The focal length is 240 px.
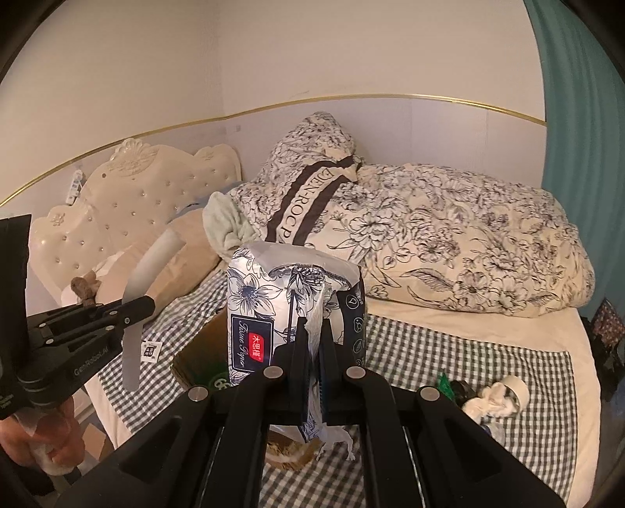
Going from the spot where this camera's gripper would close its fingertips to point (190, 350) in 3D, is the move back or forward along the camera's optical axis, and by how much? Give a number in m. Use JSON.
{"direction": "forward", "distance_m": 0.203}

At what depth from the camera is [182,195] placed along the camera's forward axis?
130.8 centimetres

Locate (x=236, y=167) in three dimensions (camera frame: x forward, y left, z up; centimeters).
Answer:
(165.6, 56.7, 71.2)

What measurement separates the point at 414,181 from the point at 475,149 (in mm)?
586

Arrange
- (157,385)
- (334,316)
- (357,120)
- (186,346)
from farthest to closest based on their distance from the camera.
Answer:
(357,120)
(157,385)
(186,346)
(334,316)

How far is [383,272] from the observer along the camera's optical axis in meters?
0.561

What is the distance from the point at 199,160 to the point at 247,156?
36.8 cm

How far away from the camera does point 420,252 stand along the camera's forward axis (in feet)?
1.757

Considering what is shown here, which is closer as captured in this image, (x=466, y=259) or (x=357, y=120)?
(x=466, y=259)

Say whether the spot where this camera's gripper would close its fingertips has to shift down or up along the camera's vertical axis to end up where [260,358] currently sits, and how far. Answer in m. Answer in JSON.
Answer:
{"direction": "down", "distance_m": 0.020}

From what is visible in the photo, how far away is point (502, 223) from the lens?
22.25 inches

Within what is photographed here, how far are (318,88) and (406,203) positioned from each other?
0.984 metres

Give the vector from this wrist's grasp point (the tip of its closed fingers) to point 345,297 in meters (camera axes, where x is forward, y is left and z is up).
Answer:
(0.002, -0.017, 0.017)

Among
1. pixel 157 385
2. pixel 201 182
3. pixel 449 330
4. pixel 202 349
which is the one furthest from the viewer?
pixel 201 182

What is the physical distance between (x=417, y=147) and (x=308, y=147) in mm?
583

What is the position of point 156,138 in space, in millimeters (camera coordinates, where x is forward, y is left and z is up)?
(1134, 976, 779)

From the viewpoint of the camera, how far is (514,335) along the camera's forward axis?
16.43 inches

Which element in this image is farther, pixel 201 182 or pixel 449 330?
pixel 201 182

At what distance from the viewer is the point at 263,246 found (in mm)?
130

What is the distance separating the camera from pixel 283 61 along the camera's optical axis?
110.1cm

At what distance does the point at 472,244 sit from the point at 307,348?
59.9 cm

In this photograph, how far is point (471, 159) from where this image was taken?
0.896 m

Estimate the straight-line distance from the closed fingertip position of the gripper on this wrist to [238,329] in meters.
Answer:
0.044

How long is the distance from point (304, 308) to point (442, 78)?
1257 mm

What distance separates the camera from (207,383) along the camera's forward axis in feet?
1.133

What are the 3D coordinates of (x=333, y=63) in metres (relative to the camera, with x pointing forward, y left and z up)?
(0.985, -0.115, 1.087)
